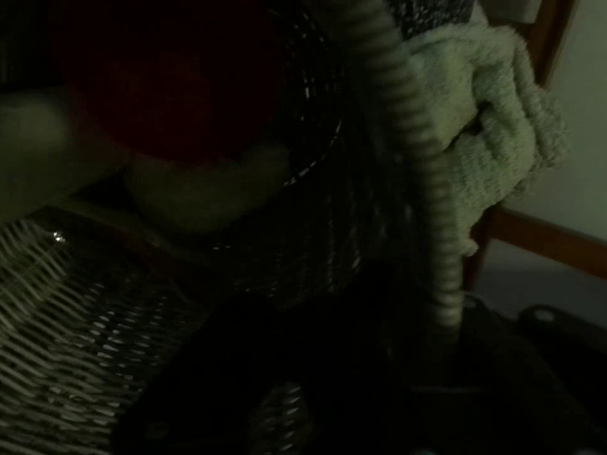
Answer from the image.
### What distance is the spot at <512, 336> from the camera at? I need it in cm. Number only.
10.4

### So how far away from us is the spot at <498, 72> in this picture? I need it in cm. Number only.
69.0

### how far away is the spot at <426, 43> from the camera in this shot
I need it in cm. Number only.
65.2

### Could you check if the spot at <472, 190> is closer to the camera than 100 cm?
yes

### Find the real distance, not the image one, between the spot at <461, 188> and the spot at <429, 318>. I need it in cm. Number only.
61.7

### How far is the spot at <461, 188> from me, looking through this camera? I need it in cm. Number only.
68.6

